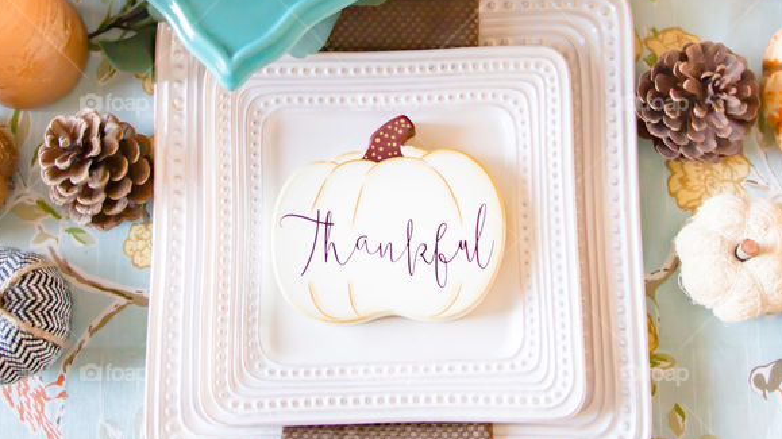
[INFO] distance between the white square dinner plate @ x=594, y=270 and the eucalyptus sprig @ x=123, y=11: 30.4 centimetres
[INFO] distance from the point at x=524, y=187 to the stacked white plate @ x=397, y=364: 11.7 centimetres
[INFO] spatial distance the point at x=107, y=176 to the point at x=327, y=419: 17.4 centimetres
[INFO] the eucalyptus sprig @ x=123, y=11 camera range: 77.6 centimetres
